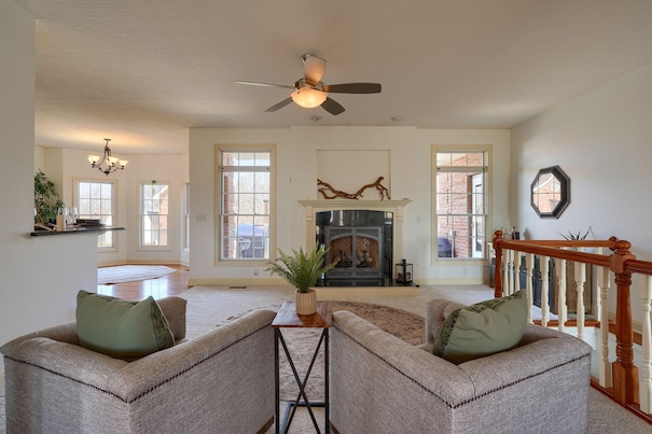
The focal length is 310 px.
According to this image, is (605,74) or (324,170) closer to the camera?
(605,74)

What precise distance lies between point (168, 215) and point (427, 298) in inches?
247

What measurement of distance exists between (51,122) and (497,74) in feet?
21.3

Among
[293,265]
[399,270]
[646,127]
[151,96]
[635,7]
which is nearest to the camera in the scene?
[293,265]

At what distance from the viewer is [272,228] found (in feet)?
17.6

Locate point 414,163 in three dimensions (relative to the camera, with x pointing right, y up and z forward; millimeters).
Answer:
(1491, 905, 5231)

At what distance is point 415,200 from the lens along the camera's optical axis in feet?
17.4

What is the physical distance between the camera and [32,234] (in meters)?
2.37

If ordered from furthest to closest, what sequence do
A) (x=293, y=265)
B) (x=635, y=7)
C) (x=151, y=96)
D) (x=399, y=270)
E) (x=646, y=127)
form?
1. (x=399, y=270)
2. (x=151, y=96)
3. (x=646, y=127)
4. (x=635, y=7)
5. (x=293, y=265)

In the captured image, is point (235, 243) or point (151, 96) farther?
point (235, 243)

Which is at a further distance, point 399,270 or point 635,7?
point 399,270

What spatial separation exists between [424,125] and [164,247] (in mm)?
6450

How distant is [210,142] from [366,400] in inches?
197

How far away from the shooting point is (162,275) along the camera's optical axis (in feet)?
20.5

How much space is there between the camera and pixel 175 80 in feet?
11.4

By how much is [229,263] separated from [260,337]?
13.1ft

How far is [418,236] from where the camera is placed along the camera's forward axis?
5.32 metres

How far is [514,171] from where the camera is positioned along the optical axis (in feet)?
17.2

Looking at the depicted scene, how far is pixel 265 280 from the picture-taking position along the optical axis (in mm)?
5291

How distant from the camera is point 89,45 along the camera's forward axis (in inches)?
110

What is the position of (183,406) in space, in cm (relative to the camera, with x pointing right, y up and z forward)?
(-51, -69, 114)

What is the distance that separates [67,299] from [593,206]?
18.5ft

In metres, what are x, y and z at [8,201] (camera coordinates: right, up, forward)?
(-2.22, 0.11, 2.21)
